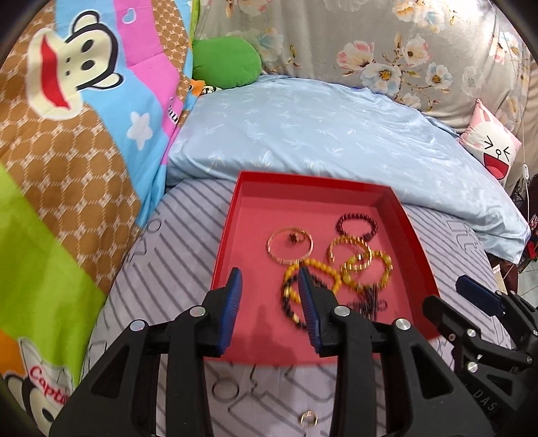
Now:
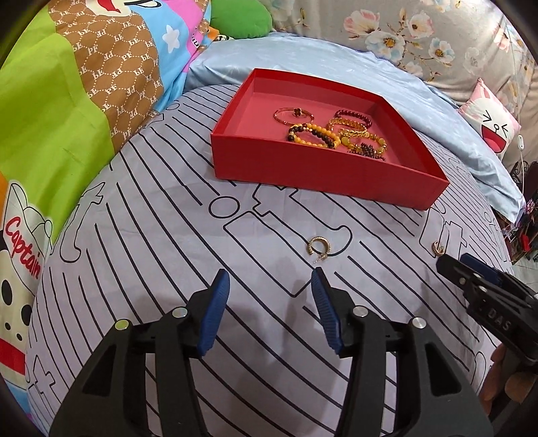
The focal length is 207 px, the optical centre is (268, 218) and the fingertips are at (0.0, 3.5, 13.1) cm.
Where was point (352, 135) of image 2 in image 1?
[354, 268]
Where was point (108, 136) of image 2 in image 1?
[93, 288]
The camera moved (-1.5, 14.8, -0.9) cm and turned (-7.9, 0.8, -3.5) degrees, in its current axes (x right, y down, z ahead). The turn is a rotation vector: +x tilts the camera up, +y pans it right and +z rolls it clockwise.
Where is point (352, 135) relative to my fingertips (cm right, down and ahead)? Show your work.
Same point in image 1: (354, 268)
Lens distortion: too large to triangulate
Depth ≈ 24.8 cm
Right of the camera ≈ 11.3 cm
Down from the camera ≈ -11.2 cm
Offset = (right, down, depth) − fingertips = (11.3, -11.2, 24.8) − (0.0, 3.5, 13.1) = (11.3, -14.7, 11.7) cm
Would closing now pinch that exact spot? no
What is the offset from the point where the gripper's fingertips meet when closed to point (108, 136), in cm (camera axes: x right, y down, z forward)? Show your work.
Same point in image 1: (93, 288)
Lens distortion: too large to triangulate
Depth ≈ 18.5 cm
Right of the camera ≈ -20.0 cm
Down from the camera ≈ -10.3 cm
Offset = (right, down, depth) − fingertips = (-20.0, -10.3, 18.5) − (0.0, 3.5, 13.1) = (-20.0, -13.8, 5.4) cm
Would closing now pinch that exact spot? no
